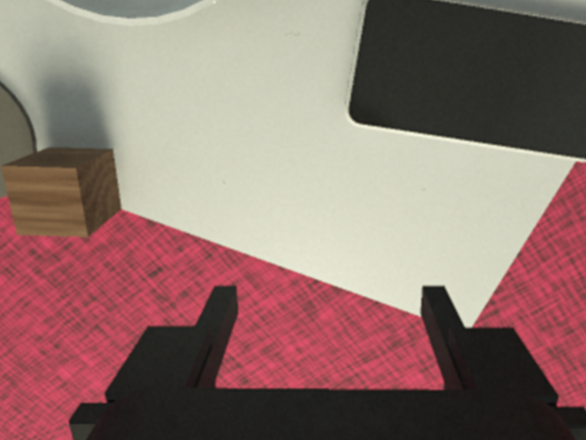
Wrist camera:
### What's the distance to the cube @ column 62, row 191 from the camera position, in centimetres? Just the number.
23

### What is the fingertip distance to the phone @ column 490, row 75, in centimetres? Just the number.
15

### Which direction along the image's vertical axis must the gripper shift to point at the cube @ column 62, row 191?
up

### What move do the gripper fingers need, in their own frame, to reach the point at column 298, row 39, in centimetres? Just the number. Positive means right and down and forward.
[-2, -9, 11]

